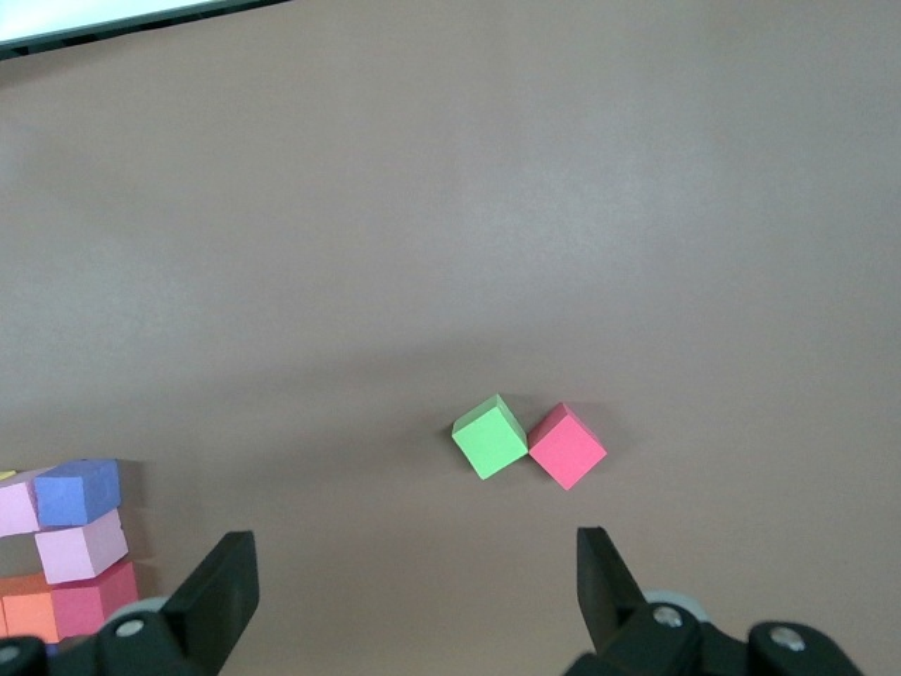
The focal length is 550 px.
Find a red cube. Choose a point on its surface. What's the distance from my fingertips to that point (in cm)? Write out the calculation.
Where the fingertips would meet: at (418, 538), depth ≈ 16.4 cm
Red cube: at (568, 445), depth ≈ 57.6 cm
Forward = object depth - fingertip depth = 57.6 - 16.4 = 41.2 cm
Right of the fingertips ≈ 13.2 cm
Down from the fingertips ≈ 5.2 cm
Total distance = √(forward² + right² + down²) = √(41.2² + 13.2² + 5.2²) = 43.6 cm
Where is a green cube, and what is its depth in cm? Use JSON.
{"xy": [489, 437], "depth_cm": 57.8}
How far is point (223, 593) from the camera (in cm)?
12.6
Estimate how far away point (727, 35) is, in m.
0.572
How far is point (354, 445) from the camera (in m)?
0.650
